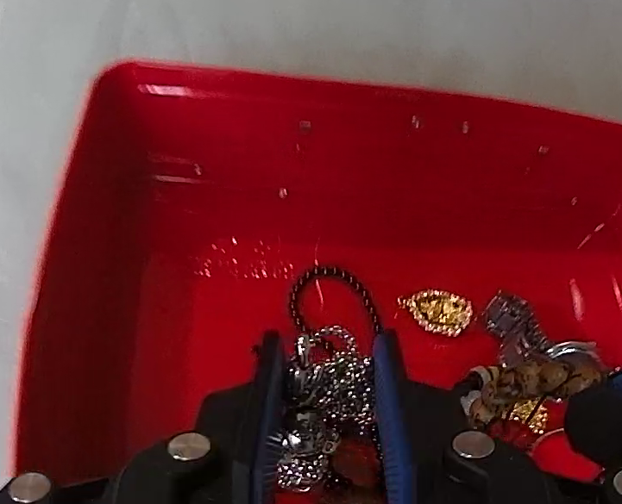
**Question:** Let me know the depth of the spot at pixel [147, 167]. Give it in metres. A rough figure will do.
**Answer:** 0.20 metres.

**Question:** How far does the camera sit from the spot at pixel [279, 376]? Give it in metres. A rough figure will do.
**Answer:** 0.11 metres.

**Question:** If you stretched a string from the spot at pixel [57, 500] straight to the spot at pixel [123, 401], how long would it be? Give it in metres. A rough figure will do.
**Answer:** 0.11 metres.

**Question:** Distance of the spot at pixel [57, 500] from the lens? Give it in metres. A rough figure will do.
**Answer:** 0.07 metres.

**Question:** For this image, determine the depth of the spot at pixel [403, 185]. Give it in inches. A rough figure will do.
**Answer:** 9 inches.

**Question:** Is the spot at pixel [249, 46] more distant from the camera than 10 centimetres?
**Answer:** Yes.

